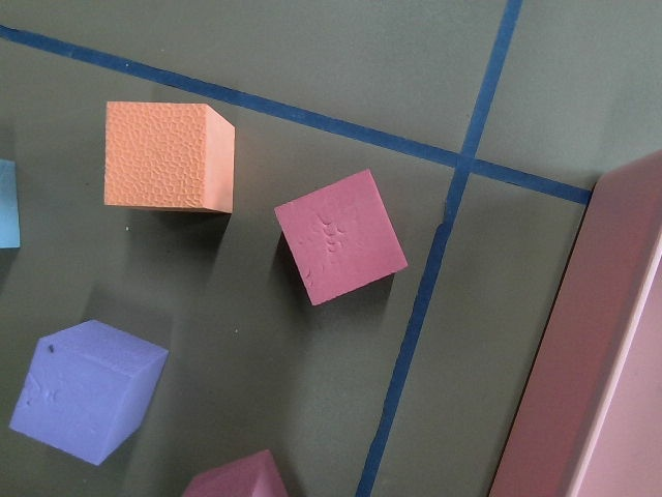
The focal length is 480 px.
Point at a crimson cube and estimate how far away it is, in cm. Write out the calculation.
Position in the image: (339, 237)
Opposite edges: (321, 188), (361, 287)
Size in the image = √((361 - 321)² + (287 - 188)²) = 107 px
True size ≈ 6.2 cm
Distance from the camera = focal length · true size / size in the image = 480 · 6.2 / 107 = 27.8 cm
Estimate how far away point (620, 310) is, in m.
0.241
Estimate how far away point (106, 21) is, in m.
0.334
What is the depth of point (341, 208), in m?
0.275
